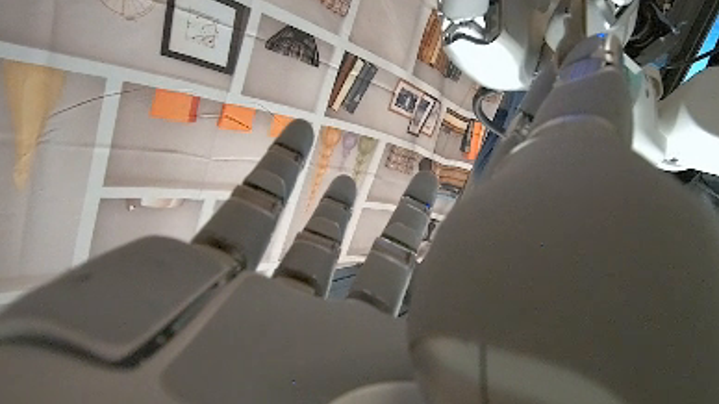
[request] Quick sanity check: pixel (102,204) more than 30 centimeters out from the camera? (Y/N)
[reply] Y
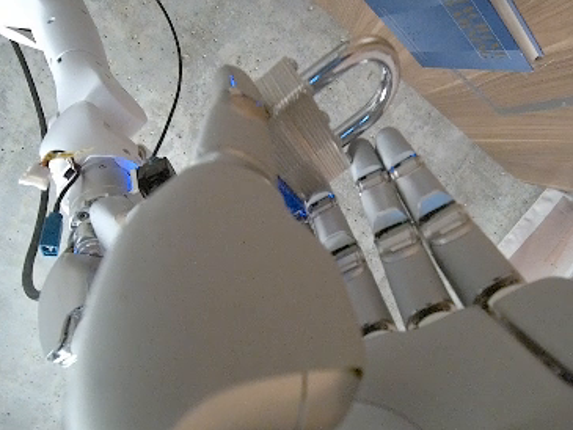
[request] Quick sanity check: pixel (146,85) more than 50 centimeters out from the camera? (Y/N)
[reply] Y
